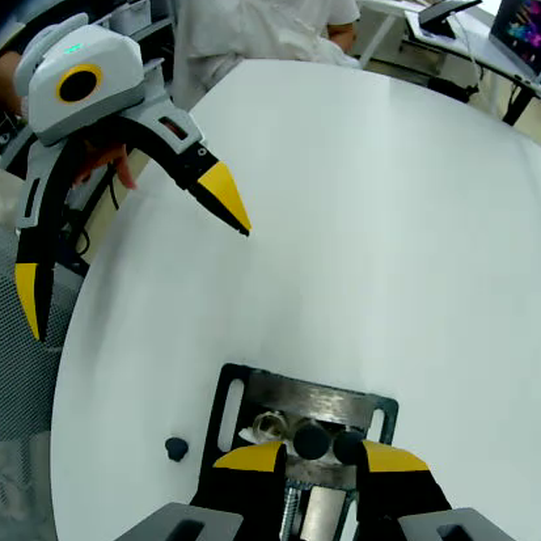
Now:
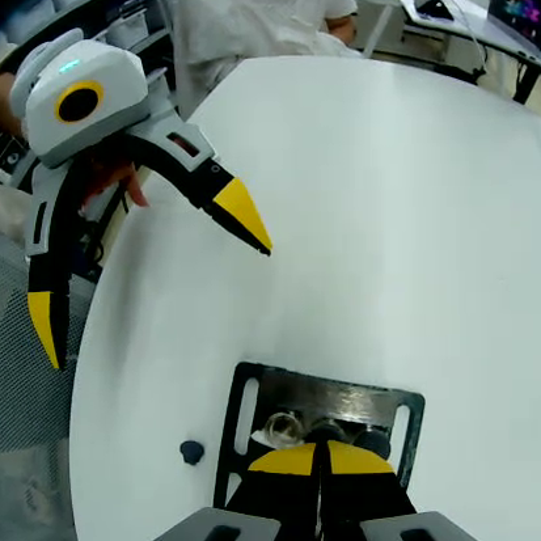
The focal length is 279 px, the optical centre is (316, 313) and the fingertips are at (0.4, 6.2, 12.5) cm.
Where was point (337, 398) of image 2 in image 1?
[318, 400]
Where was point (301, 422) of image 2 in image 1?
[286, 422]
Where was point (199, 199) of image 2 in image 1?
[185, 180]
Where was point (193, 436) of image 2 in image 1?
[178, 433]
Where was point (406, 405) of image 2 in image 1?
[381, 409]
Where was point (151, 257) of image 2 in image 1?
[134, 246]
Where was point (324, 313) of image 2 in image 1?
[306, 318]
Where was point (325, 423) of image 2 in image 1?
[308, 423]
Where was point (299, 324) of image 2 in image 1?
[281, 323]
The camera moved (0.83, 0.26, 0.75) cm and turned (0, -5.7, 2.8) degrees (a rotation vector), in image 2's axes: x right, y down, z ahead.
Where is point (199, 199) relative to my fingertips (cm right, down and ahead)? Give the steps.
Same point in image 1: (185, 180)
Lens distortion: too large to triangulate
Estimated depth ≈ 14.3 cm
Right of the camera ≈ -6.8 cm
Down from the camera ≈ -6.7 cm
From the fingertips = (right, down, depth) - fingertips = (-6.8, -6.7, 14.3) - (0.4, 6.2, 12.5) = (-7.2, -12.9, 1.8) cm
Is that point where the fingertips would close? no
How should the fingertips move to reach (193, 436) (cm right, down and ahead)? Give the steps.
Same point in image 1: (178, 433)
Lens distortion: too large to triangulate
Estimated depth ≈ 18.4 cm
Right of the camera ≈ -9.4 cm
Down from the camera ≈ 9.4 cm
From the fingertips = (right, down, depth) - fingertips = (-9.4, 9.4, 18.4) - (0.4, 6.2, 12.5) = (-9.8, 3.2, 5.9) cm
Is that point where the fingertips would close? no
